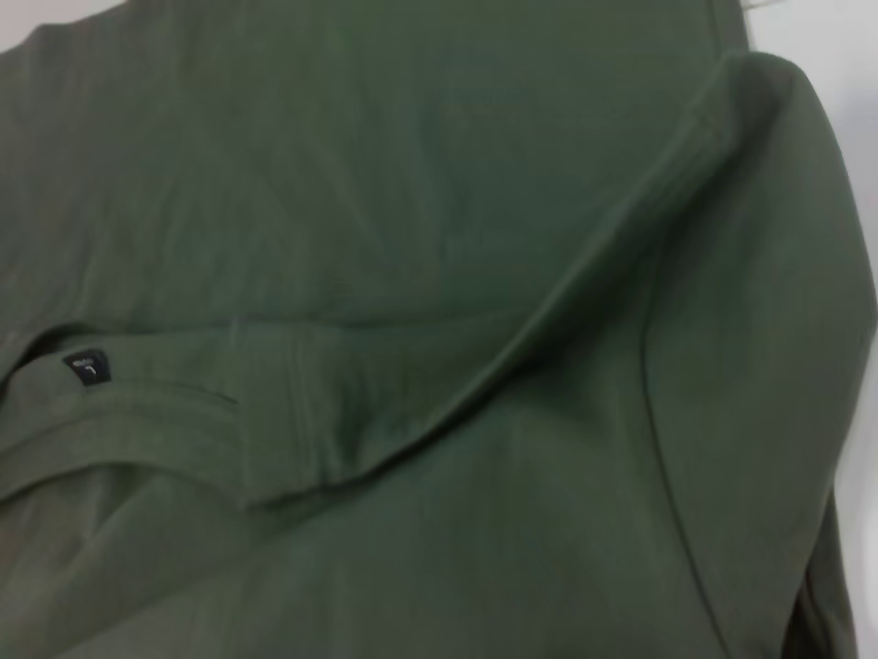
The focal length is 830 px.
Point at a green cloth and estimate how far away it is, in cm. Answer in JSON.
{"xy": [473, 301], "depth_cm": 28.2}
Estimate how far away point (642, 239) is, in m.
0.26
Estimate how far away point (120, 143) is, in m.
0.43
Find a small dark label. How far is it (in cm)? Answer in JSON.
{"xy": [89, 364], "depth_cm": 34.7}
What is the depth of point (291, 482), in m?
0.28
